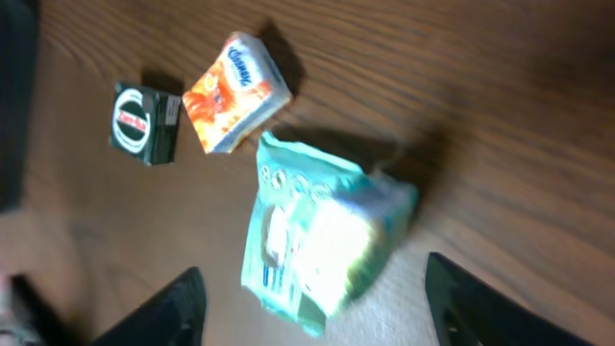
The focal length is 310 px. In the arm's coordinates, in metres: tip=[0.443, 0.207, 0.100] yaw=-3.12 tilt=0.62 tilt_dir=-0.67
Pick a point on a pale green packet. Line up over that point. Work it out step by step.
Pale green packet: pixel (325, 207)
Going straight down, the gripper lands at: (344, 256)
Offset right in the image ~ -0.012 m
Offset up in the image ~ 0.017 m
Image right, in the arm's axes = (cos(yaw), sin(yaw)) = (cos(-3.12), sin(-3.12)) = (-1.000, -0.022)
Image up, in the arm's axes = (-sin(yaw), cos(yaw)) = (0.022, -1.000)
Move = offset right * image right + offset up * image up = -0.012 * (-1.000, -0.022) + 0.017 * (0.022, -1.000) = (0.012, -0.017) m
New position = tip + move = (0.443, 0.207) + (0.012, -0.017) = (0.455, 0.190) m
Distance to move = sqrt(0.012**2 + (-0.017)**2) = 0.021 m
Lined up before the move (within 0.02 m)? 0.021 >= 0.02, so no
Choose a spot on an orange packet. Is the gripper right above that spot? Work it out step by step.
Orange packet: pixel (240, 92)
Going straight down, the gripper lands at: (344, 256)
Offset right in the image ~ -0.088 m
Offset up in the image ~ 0.080 m
Image right, in the arm's axes = (cos(yaw), sin(yaw)) = (cos(-3.12), sin(-3.12)) = (-1.000, -0.022)
Image up, in the arm's axes = (-sin(yaw), cos(yaw)) = (0.022, -1.000)
Move = offset right * image right + offset up * image up = -0.088 * (-1.000, -0.022) + 0.080 * (0.022, -1.000) = (0.090, -0.078) m
New position = tip + move = (0.443, 0.207) + (0.090, -0.078) = (0.533, 0.129) m
Distance to move = sqrt(0.090**2 + (-0.078)**2) = 0.119 m
Lined up (within 0.02 m)? 0.119 >= 0.02, so no
